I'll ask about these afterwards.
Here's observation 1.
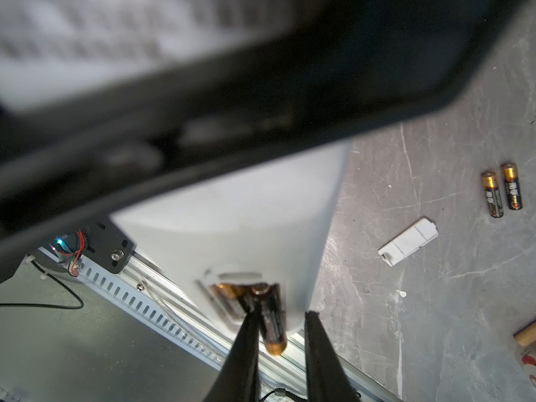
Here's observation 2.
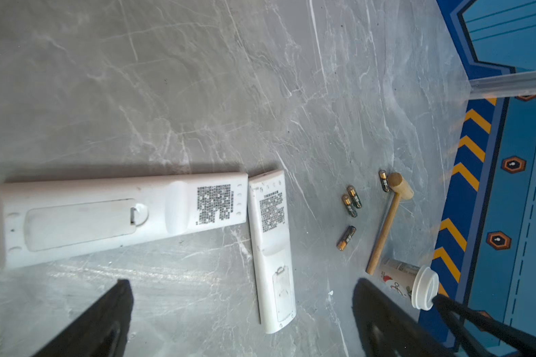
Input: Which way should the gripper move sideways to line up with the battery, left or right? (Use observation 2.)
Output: Right
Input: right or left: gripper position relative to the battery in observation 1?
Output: Left
